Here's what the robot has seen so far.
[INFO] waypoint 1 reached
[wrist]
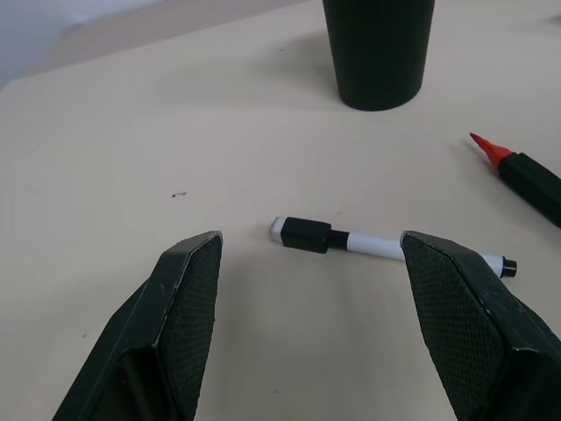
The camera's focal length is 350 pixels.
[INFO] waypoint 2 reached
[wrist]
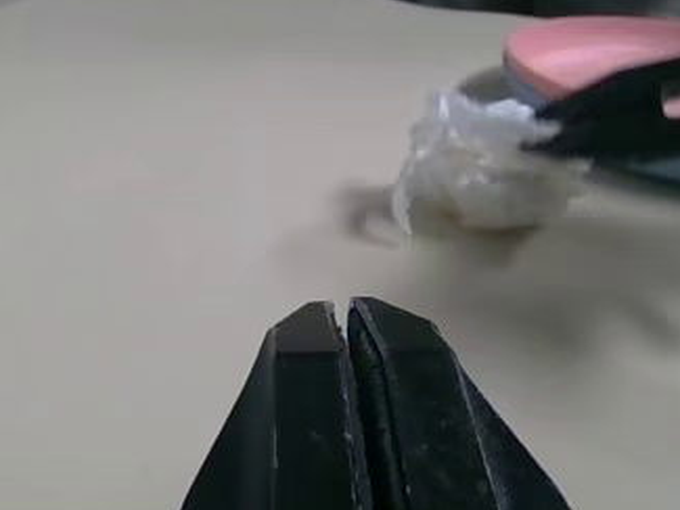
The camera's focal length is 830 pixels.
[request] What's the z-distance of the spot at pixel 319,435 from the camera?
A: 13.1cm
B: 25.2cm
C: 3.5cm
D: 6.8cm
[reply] D
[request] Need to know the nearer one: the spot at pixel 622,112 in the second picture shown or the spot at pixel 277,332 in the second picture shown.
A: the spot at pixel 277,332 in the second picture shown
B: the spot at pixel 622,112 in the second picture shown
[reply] A
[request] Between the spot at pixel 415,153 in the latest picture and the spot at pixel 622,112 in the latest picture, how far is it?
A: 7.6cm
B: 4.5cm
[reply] A
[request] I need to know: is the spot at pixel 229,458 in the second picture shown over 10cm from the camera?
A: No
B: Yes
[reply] A
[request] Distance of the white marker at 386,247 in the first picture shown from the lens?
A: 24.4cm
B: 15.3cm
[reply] B
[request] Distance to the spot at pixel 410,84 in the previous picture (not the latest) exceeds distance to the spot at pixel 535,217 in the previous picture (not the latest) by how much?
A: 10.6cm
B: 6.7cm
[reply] B
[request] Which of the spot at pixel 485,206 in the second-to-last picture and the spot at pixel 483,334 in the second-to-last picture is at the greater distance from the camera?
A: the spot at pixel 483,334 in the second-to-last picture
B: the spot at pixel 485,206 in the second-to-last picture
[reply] B
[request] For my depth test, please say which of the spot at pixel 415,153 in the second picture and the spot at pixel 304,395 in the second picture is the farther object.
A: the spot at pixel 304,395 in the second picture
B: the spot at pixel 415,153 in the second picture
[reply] B
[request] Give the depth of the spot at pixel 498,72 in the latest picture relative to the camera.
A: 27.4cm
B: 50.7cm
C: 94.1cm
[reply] B
